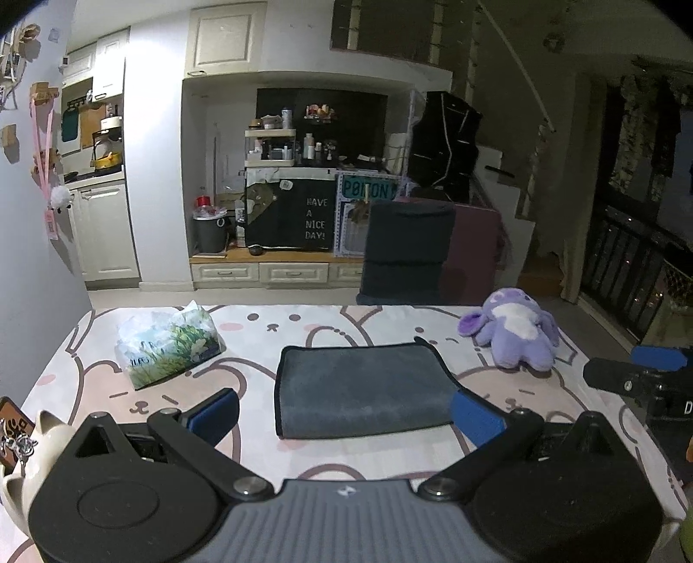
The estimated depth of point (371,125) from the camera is 211.7 centimeters.
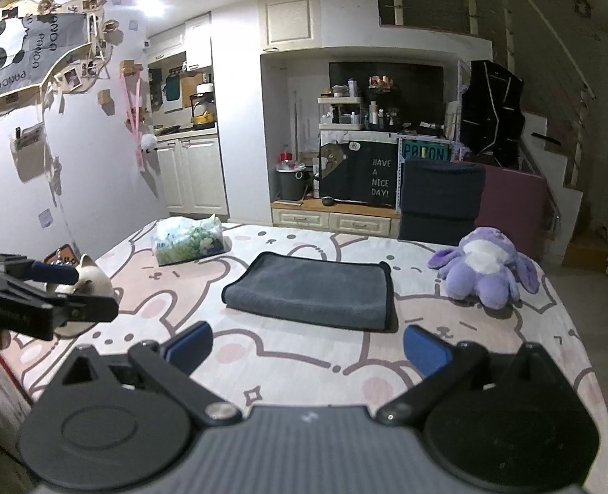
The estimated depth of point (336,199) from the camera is 238.4 centimeters.
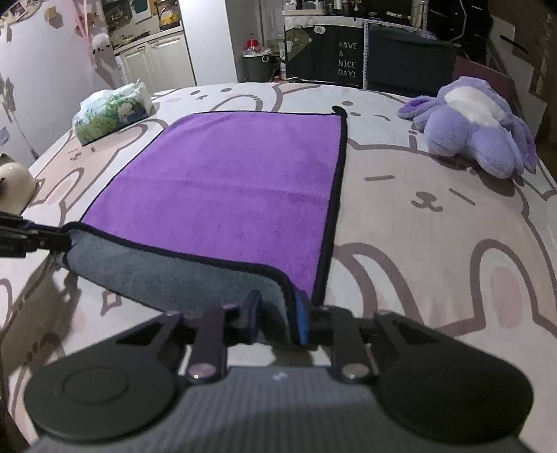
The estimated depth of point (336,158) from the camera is 28.5 centimeters.
